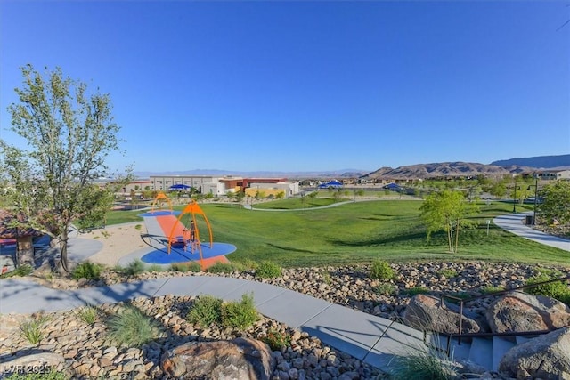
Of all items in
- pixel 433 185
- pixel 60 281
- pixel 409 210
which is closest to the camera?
pixel 60 281

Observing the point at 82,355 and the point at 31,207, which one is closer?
the point at 82,355

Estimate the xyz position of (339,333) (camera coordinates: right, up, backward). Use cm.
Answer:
(96, -252, -492)

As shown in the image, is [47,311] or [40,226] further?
[40,226]

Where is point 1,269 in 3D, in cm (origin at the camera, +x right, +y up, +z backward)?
(-1293, -361, -1273)

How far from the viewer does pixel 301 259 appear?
13.0 m

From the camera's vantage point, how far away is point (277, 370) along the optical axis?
12.8ft

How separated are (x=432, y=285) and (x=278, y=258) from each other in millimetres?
8170

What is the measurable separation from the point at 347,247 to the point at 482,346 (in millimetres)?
13375

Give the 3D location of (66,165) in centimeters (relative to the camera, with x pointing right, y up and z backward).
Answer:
(-700, 77, -895)

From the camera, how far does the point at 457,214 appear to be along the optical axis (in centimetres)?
1432

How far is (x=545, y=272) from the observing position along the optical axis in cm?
750

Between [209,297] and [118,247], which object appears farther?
[118,247]

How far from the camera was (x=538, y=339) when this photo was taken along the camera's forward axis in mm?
3434

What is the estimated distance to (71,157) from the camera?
8.93 metres

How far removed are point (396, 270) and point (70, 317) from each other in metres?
8.49

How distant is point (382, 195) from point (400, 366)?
6095 centimetres

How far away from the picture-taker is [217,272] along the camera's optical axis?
9.11m

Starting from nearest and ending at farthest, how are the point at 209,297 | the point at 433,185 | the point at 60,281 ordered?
the point at 209,297, the point at 60,281, the point at 433,185

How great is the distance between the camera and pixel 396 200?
164ft

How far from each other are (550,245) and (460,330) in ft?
50.6

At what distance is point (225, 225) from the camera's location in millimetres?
27062

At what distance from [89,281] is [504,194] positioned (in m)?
55.2
